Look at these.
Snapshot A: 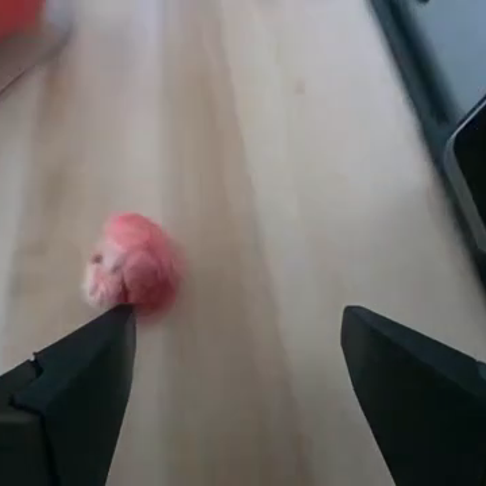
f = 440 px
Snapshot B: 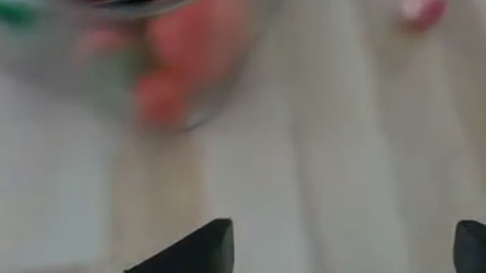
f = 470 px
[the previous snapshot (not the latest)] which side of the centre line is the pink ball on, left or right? Left.
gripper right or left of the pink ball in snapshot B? Left.
